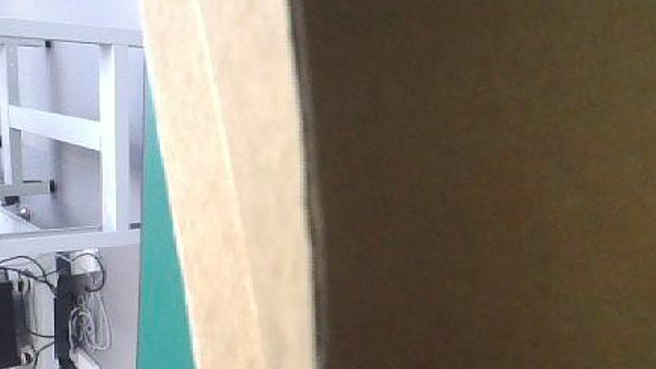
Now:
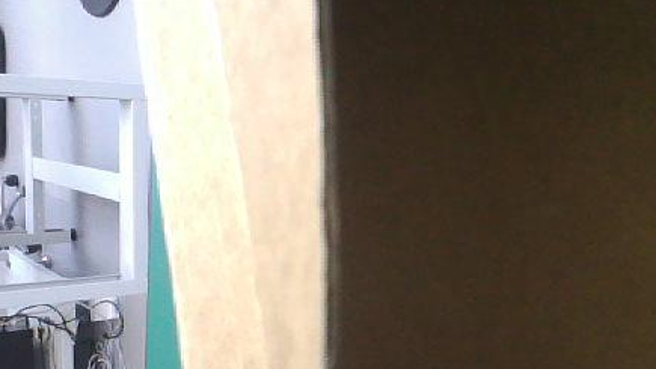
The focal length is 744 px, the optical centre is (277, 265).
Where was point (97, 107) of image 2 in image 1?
[75, 52]
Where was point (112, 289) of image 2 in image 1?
[93, 241]
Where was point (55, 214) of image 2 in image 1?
[32, 165]
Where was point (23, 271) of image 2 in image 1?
[1, 223]
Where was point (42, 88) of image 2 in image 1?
[18, 30]
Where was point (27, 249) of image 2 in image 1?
[5, 201]
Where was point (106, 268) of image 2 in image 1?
[86, 220]
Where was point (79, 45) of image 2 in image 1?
out of view
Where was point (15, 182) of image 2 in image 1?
out of view
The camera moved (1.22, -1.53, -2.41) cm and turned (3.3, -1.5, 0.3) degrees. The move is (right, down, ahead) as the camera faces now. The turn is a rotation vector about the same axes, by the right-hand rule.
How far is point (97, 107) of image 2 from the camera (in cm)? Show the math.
In image 1: (75, 52)
Lens distortion: small
Corrected for the turn = (75, 52) rotated by (-3.3, 1.5, -0.3) degrees = (98, 100)
Parallax in y = 100 − 107 = -7 px, too small to triangulate
Estimated depth ≈ 246.9 cm
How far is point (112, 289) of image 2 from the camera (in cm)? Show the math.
In image 1: (93, 241)
Lens distortion: small
Corrected for the turn = (93, 241) rotated by (-3.3, 1.5, -0.3) degrees = (114, 285)
Parallax in y = 285 − 289 = -4 px, too small to triangulate
Estimated depth ≈ 206.1 cm
